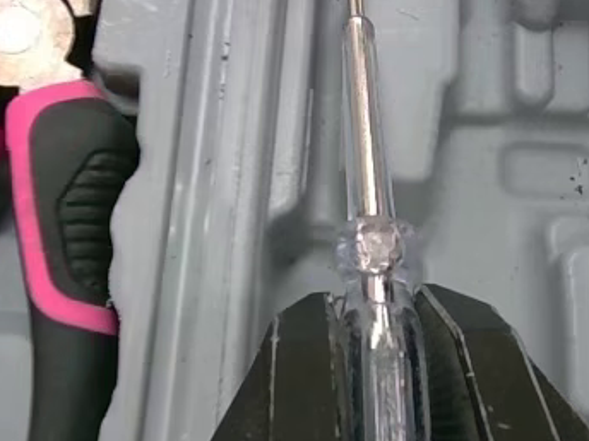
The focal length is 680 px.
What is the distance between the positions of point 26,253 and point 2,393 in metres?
0.027

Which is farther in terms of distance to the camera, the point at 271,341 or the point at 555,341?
the point at 555,341

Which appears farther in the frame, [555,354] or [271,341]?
[555,354]

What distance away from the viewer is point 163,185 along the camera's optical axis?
11.4 centimetres

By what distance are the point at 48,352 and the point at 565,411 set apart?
0.080 metres

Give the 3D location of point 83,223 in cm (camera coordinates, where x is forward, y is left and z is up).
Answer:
(11.3, 3.5, -0.1)

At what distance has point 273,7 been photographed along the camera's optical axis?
121mm

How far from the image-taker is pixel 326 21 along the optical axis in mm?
130

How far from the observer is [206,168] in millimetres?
114

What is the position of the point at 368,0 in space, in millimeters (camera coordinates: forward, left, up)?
(123, -14, 39)

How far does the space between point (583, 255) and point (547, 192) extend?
0.019m

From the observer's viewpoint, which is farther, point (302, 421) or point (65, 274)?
point (65, 274)

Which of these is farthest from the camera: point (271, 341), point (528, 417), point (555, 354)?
point (555, 354)

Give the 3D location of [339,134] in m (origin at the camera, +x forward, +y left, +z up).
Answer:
(0.124, -0.008, 0.016)

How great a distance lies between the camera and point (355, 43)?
12.0 centimetres

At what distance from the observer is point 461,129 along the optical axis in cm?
13.0

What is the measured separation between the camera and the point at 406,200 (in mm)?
118

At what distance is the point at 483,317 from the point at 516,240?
43mm

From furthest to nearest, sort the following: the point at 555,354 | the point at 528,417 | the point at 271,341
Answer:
1. the point at 555,354
2. the point at 271,341
3. the point at 528,417

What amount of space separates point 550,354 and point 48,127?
0.308 feet

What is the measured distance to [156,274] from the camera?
110 mm

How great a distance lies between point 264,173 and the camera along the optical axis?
0.115 m
